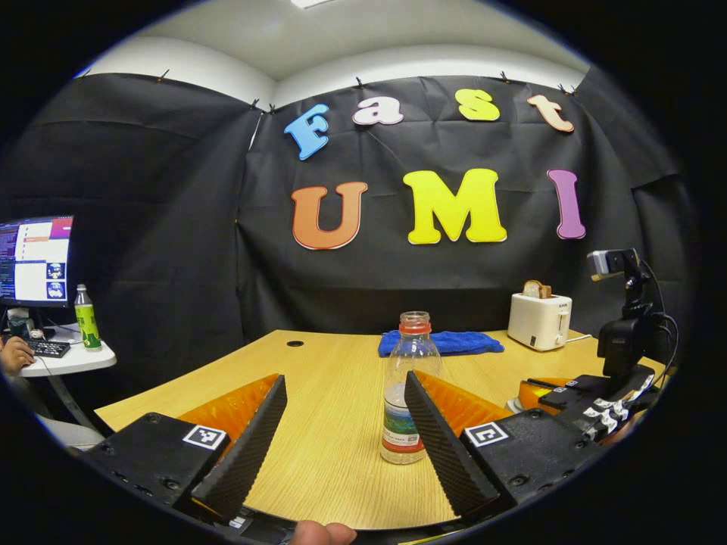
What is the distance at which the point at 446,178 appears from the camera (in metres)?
0.716

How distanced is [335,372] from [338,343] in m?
0.194

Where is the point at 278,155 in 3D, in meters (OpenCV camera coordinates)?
(-0.360, -0.580, 0.890)

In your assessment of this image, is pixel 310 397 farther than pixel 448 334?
No

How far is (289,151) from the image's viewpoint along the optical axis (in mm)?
886

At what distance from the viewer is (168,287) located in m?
0.613

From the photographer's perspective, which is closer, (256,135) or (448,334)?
(448,334)

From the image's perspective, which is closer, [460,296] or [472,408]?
[472,408]

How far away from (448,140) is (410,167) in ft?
0.689

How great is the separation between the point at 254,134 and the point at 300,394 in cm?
125.3

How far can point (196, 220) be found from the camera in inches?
28.20

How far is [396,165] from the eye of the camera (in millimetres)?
758

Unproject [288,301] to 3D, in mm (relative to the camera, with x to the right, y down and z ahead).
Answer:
(-261, 116, 816)

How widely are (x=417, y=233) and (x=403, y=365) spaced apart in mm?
600

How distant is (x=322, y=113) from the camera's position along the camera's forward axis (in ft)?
2.881

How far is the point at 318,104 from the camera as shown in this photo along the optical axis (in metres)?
0.891

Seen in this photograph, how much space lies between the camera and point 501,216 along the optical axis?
2.224 feet
